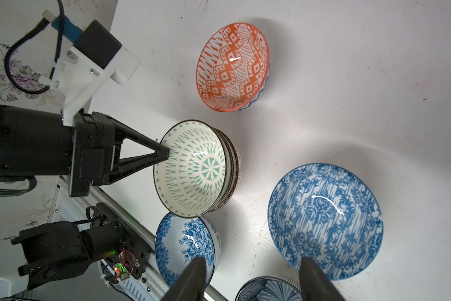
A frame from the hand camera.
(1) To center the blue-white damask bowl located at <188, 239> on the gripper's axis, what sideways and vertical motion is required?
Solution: 108 mm left, 170 mm down
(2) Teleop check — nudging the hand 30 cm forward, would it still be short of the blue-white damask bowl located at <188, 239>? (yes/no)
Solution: no
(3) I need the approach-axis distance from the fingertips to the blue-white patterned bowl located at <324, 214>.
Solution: ~127 mm
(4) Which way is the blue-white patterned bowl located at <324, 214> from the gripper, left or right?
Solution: right
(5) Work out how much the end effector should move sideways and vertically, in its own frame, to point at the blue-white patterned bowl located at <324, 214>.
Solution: 99 mm right, 77 mm down
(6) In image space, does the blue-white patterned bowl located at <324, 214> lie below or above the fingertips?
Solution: above
